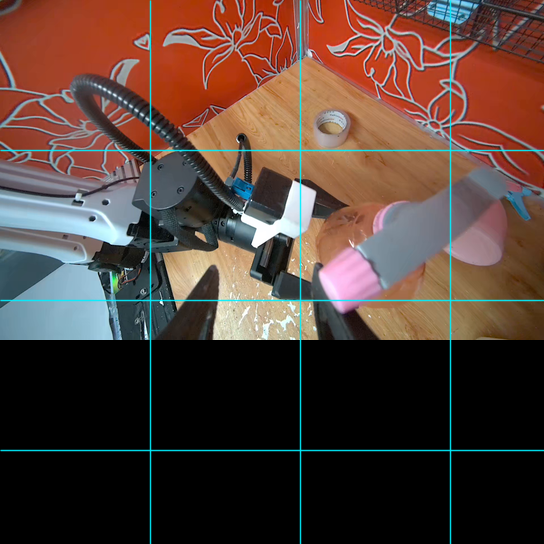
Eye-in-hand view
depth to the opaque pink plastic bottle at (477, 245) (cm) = 30.2
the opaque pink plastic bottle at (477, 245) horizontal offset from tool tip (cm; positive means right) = 33.4
